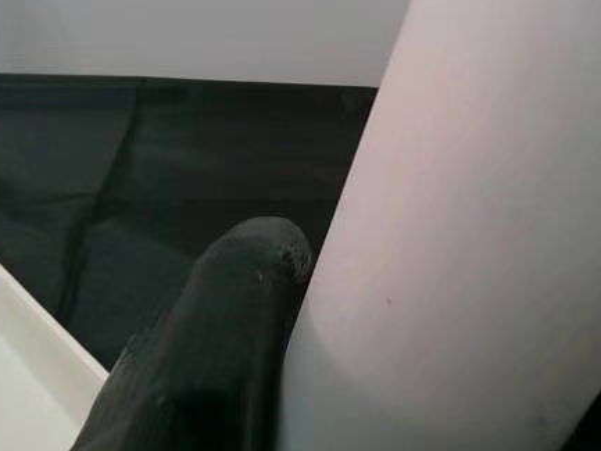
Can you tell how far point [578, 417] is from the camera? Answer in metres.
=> 0.061 m
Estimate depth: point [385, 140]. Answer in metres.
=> 0.058 m
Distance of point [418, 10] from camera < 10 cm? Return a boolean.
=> true
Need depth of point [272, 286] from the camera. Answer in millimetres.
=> 68 mm
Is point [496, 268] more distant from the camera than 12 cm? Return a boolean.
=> false
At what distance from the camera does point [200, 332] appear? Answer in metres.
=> 0.062 m
